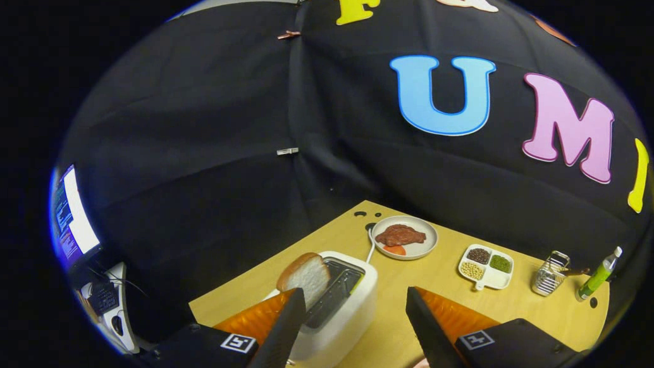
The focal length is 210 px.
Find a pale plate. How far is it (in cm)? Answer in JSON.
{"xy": [422, 247], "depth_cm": 57.9}
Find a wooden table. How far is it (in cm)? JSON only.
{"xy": [517, 311], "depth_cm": 33.1}
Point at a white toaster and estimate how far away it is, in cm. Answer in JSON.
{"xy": [343, 333], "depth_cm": 22.8}
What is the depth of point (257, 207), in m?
0.797
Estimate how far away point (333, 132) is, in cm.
82.0
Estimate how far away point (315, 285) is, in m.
0.258
